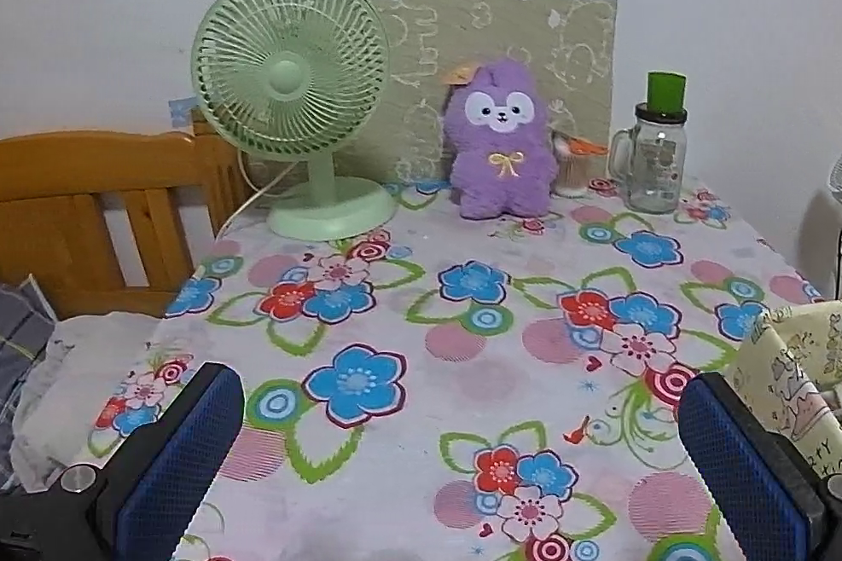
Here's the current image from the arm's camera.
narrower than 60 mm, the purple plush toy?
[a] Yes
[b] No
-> [b] No
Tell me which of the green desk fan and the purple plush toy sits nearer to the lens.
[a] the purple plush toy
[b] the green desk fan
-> [b] the green desk fan
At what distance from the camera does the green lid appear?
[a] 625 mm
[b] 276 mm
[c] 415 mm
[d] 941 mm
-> [a] 625 mm
